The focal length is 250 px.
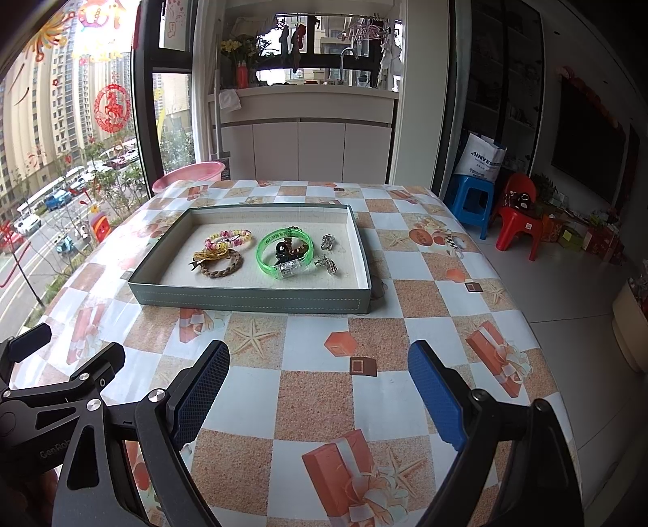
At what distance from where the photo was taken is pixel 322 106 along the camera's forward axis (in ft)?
4.036

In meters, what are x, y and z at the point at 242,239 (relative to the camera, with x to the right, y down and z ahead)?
(-0.110, -0.055, 0.352)

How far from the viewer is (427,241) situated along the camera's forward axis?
391mm

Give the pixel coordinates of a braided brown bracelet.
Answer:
(220, 266)

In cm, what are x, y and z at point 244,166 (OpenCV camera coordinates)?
(-48.6, -73.6, 150.4)

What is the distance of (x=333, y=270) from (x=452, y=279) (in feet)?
0.562

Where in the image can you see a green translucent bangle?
[286, 251]

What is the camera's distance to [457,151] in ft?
4.221

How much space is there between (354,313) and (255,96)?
150.8cm

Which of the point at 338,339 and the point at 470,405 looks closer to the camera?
the point at 470,405

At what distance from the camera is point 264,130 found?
4.392 ft

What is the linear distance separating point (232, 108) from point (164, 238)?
133.8cm

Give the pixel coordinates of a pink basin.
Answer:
(190, 174)

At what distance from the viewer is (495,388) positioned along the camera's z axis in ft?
0.612

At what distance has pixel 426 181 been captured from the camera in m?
1.376

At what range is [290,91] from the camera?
1164 millimetres

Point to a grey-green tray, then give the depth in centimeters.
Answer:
(251, 302), 25.6 centimeters

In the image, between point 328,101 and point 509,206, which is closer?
point 328,101

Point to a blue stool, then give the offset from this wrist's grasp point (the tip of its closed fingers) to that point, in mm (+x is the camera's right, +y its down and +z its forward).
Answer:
(472, 202), offset (1106, -569, 1351)

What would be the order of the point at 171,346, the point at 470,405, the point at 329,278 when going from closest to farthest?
1. the point at 470,405
2. the point at 171,346
3. the point at 329,278

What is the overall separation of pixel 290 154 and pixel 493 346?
5.066 feet

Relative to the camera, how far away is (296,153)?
144.6cm
